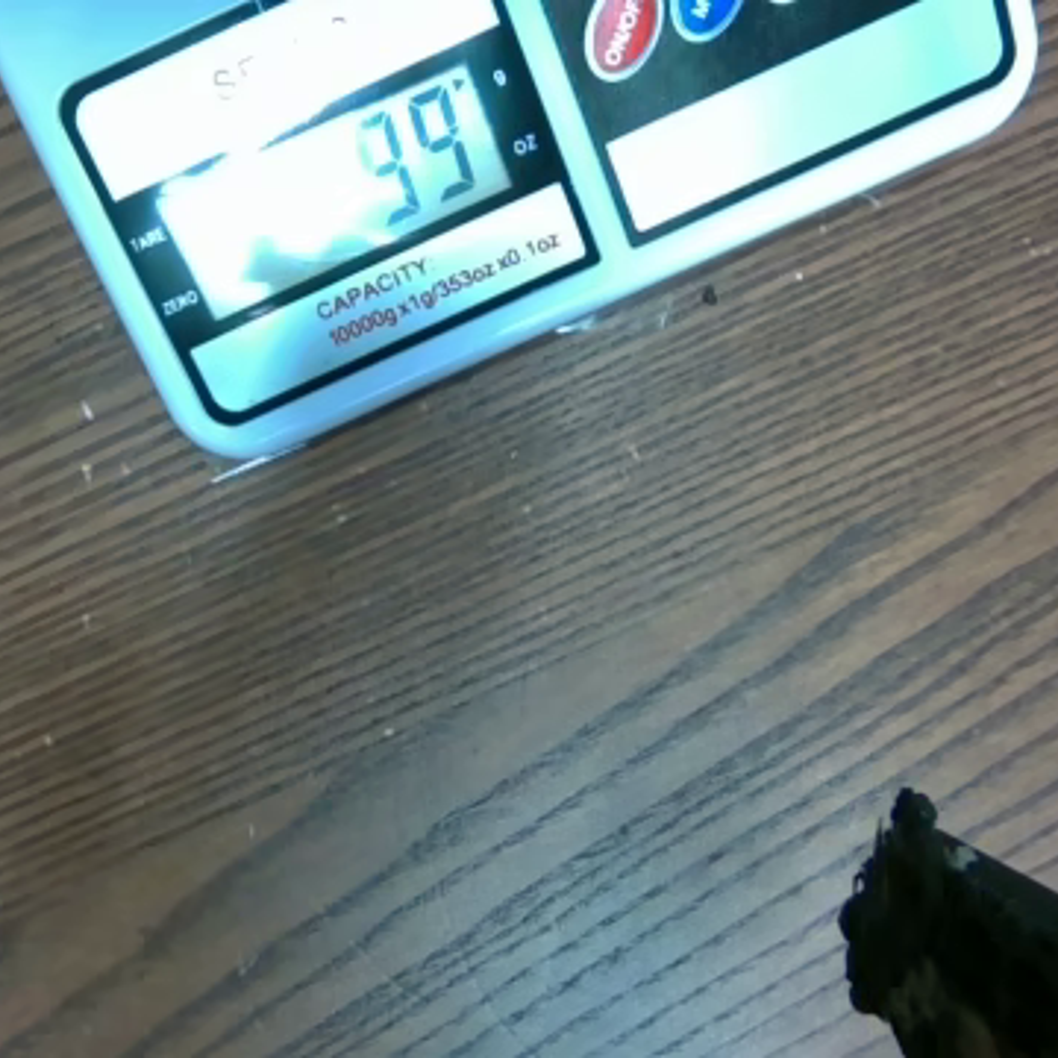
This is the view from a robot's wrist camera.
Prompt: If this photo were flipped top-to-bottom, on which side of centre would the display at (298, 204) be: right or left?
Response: left

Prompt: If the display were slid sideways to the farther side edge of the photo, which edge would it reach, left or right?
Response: right

